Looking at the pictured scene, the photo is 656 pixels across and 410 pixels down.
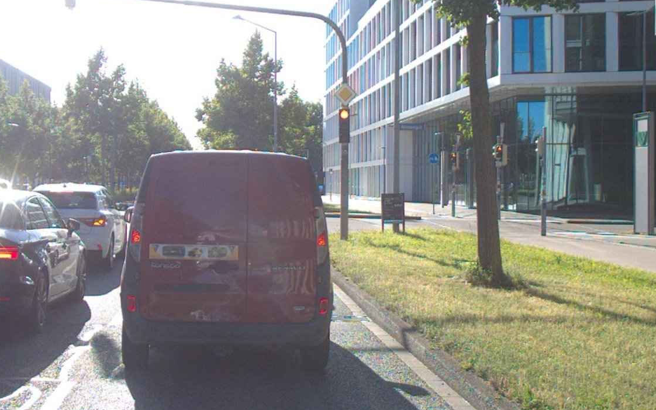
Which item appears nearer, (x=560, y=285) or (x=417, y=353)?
(x=417, y=353)

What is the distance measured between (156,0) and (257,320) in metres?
17.0

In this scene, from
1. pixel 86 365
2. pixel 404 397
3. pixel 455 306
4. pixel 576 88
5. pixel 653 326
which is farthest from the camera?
pixel 576 88

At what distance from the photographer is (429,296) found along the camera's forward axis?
12.0 metres

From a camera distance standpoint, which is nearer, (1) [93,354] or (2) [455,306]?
(1) [93,354]

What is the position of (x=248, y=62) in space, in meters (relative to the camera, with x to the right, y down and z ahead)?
(-5.79, -9.90, 68.44)

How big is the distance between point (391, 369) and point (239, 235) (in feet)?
5.98

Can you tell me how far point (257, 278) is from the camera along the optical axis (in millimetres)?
7441

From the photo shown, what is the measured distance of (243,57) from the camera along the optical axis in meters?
68.2

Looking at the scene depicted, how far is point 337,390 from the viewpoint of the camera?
23.8ft

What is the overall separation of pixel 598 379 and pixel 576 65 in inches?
1784

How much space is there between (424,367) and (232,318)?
201 cm

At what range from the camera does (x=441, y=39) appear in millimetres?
63317

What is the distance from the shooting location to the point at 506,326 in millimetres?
9507

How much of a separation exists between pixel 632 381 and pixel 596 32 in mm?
45545

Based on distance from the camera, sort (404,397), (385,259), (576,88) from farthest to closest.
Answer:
(576,88)
(385,259)
(404,397)

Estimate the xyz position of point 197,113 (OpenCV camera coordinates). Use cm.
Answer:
(-968, -645, 6921)

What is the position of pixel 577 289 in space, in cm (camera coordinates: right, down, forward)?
(360, 116, 1410)

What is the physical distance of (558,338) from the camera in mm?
8951

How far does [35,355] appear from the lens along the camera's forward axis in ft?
27.3

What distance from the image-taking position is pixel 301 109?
6648cm

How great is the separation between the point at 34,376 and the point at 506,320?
5032 mm

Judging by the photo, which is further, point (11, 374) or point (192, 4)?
point (192, 4)
